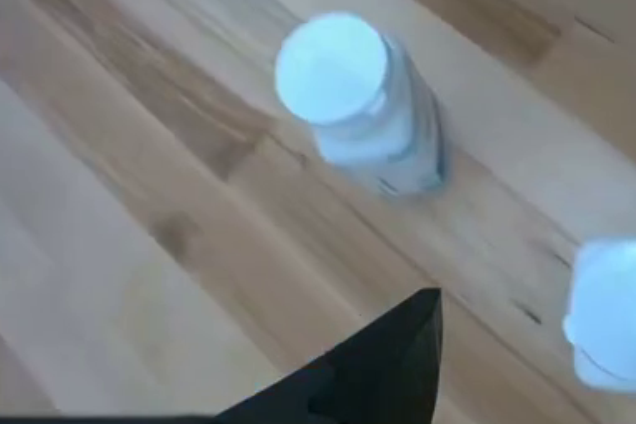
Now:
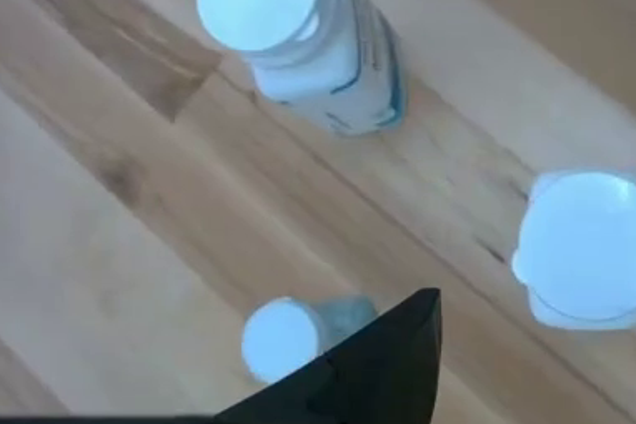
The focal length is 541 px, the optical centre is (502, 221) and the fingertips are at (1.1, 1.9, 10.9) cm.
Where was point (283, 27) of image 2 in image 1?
[353, 102]
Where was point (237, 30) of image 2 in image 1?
[310, 104]
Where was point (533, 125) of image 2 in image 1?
[571, 194]
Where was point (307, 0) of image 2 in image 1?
[376, 79]
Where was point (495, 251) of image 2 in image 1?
[530, 312]
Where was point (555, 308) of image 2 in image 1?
[603, 368]
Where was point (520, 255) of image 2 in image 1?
[570, 320]
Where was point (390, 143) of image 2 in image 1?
[433, 207]
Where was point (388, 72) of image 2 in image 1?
[436, 141]
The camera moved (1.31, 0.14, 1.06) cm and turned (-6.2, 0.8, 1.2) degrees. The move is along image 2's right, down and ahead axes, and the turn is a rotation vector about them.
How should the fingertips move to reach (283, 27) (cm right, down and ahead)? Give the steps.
Match in image 1: (353, 102)
Lens distortion: small
Corrected for the turn = (353, 102) rotated by (6.2, -0.8, -1.2) degrees = (337, 42)
Parallax in x = 337 - 283 = 54 px
Pixels from centre = 337 - 502 = -165 px
Depth = (focal length * move right - pixels from centre * move ahead) / parallax = (541 * 1.31 - (-165) * 1.06) / 54 = (708.71 - (-174.9)) / 54 = 883.61 / 54 = 16.4 cm
Right of the camera = (x - centre x) * depth / focal length = (283 - 502) * 16.4 / 541 = -6.6 cm
Down from the camera = (y - centre y) * depth / focal length = (27 - 221) * 16.4 / 541 = -5.9 cm
Offset = (right, down, depth) - fingertips = (-6.6, -5.9, 16.4) - (1.1, 1.9, 10.9) = (-7.7, -7.8, 5.5) cm
Between the fingers? no
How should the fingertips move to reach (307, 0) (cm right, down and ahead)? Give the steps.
Match in image 1: (376, 79)
Lens distortion: small
Corrected for the turn = (376, 79) rotated by (6.2, -0.8, -1.2) degrees = (360, 17)
Parallax in x = 360 - 307 = 53 px
Pixels from centre = 360 - 502 = -142 px
Depth = (focal length * move right - pixels from centre * move ahead) / parallax = (541 * 1.31 - (-142) * 1.06) / 53 = (708.71 - (-150.52)) / 53 = 859.23 / 53 = 16.2 cm
Right of the camera = (x - centre x) * depth / focal length = (307 - 502) * 16.2 / 541 = -5.8 cm
Down from the camera = (y - centre y) * depth / focal length = (0 - 221) * 16.2 / 541 = -6.6 cm
Offset = (right, down, depth) - fingertips = (-5.8, -6.6, 16.2) - (1.1, 1.9, 10.9) = (-6.9, -8.5, 5.3) cm
Between the fingers? no
